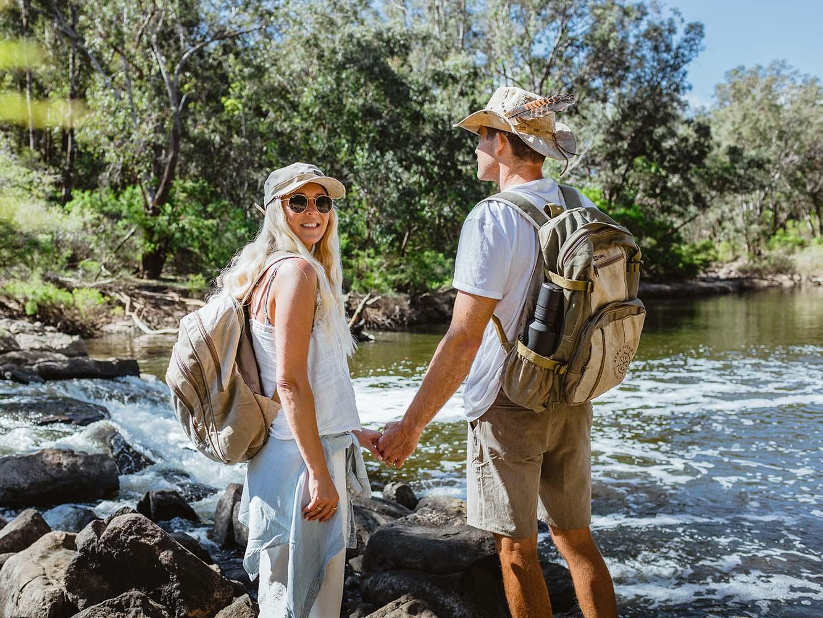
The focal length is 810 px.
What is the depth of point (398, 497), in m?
6.871
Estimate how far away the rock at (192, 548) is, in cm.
518.4
